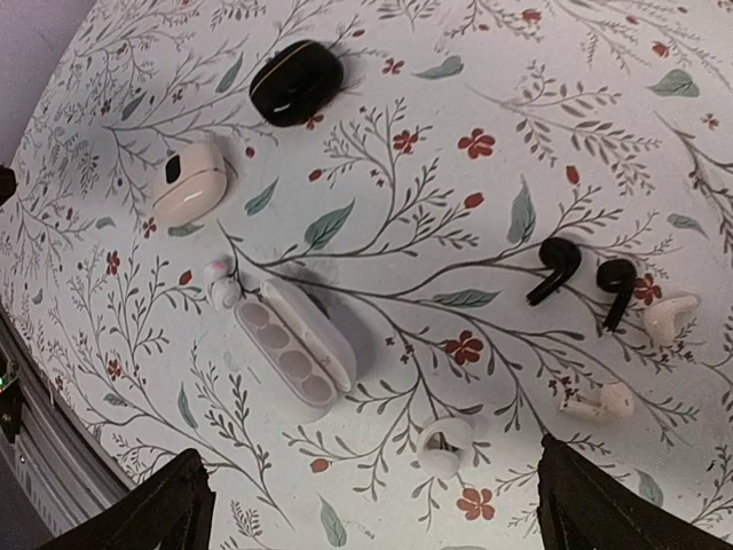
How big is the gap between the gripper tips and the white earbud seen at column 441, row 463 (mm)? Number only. 75
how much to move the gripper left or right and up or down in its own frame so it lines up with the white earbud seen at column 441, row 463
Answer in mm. right by 31; down by 54
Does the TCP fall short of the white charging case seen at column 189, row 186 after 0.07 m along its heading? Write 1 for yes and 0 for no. 1
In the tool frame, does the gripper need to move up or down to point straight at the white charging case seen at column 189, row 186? up
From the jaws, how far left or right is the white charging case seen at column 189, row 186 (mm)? left by 100
